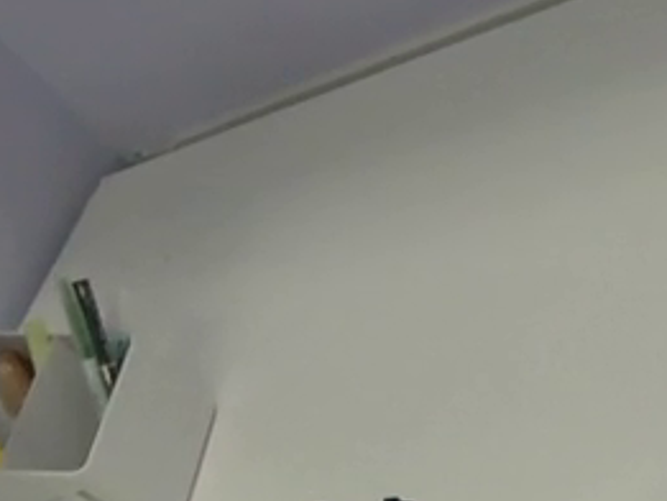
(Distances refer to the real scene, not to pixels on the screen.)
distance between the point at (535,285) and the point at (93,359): 240 mm.
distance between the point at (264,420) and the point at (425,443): 125 mm.
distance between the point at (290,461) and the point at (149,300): 264 mm.
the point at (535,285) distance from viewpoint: 495 mm.
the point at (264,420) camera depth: 562 mm.
